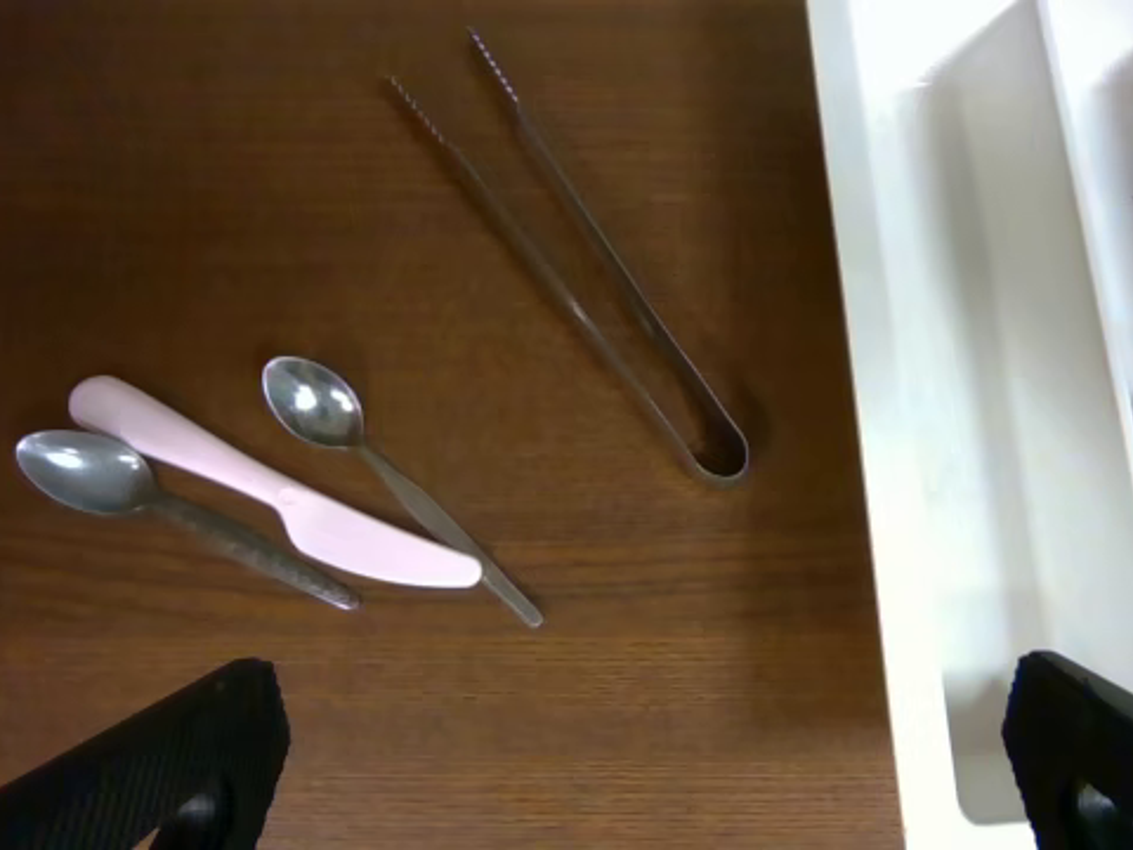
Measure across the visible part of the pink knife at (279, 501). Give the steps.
Real size ≈ 16.6 cm
Endpoints: (72, 397), (450, 587)
Size in pixels = √((450 − 72)² + (587 − 397)²) = 423 px
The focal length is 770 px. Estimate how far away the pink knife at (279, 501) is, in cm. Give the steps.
Depth = focal length × real size ÷ size in pixels = 770 × 16.6 ÷ 423 = 30.2 cm
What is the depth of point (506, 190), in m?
0.324
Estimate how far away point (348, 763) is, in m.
0.271
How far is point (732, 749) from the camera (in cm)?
27.7
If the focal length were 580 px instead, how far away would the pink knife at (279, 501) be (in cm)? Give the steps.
Depth = focal length × real size ÷ size in pixels = 580 × 16.6 ÷ 423 = 22.8 cm
